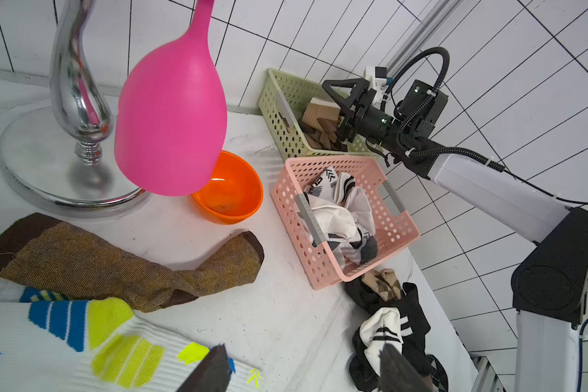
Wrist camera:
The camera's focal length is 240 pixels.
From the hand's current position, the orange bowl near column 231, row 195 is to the left.
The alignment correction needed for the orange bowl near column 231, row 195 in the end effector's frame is 10.1 centimetres left and 5.8 centimetres down.
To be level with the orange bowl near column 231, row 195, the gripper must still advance 29.8 centimetres.
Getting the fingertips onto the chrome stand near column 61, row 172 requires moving 26.0 centimetres left, 0.9 centimetres up and 19.9 centimetres forward.
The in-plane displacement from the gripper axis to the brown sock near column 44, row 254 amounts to 22.5 centimetres left and 3.8 centimetres down.
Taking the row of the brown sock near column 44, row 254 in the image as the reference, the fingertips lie below it.
